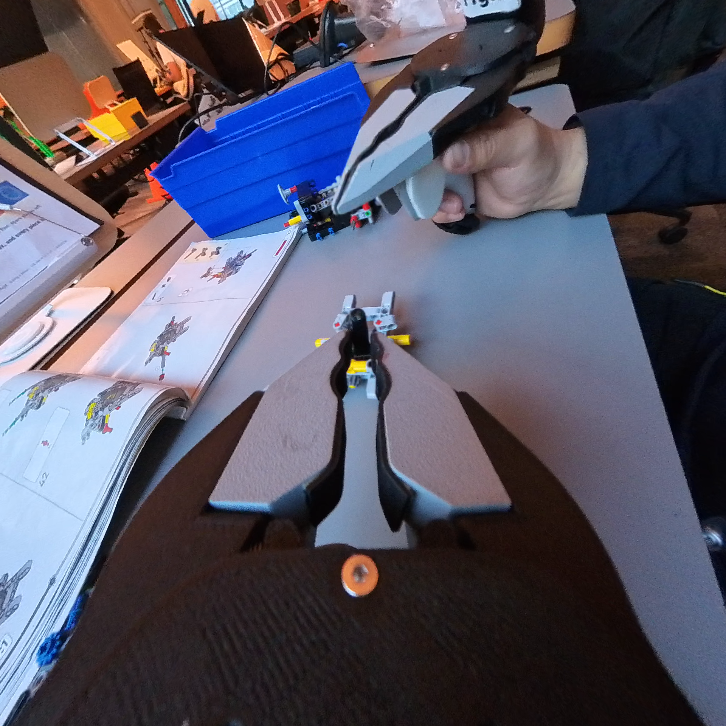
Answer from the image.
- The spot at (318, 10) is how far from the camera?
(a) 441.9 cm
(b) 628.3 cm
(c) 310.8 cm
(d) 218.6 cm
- c
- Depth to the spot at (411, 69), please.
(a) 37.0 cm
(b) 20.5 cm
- b
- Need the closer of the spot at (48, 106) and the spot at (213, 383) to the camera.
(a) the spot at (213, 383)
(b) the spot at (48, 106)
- a
